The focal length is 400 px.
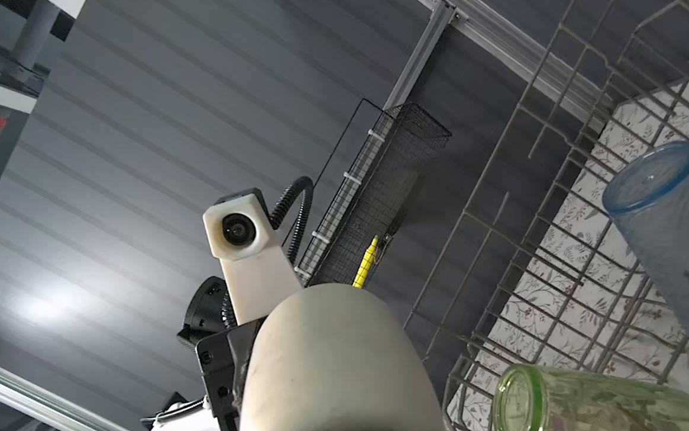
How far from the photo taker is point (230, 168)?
0.81m

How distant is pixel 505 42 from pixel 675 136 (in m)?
0.36

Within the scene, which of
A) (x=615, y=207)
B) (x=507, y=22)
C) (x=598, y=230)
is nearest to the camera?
(x=615, y=207)

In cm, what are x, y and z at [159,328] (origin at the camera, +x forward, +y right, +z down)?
(81.1, -36.1, 21.3)

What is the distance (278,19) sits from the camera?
31.72 inches

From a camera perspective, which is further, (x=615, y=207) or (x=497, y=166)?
(x=497, y=166)

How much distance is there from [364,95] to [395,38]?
118 millimetres

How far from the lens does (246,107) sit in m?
0.81

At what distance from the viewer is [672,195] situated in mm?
240

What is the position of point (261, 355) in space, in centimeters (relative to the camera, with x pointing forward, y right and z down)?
(14.5, -3.0, 4.8)

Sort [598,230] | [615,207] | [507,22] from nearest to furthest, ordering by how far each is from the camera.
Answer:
[615,207], [598,230], [507,22]

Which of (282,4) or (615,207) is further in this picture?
(282,4)

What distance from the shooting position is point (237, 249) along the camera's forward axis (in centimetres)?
25.6

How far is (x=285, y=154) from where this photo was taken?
80.8 centimetres

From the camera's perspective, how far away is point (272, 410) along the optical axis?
4.16 inches

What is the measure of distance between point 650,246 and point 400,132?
0.57 metres

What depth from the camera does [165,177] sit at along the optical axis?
0.81 meters

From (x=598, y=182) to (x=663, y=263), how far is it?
451 mm

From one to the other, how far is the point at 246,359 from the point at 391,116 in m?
0.64

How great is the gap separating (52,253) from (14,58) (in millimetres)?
2149

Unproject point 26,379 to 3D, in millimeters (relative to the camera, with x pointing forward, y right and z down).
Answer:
(812, -611, 304)

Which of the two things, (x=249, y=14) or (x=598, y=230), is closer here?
(x=598, y=230)

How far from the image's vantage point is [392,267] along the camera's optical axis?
0.81 m
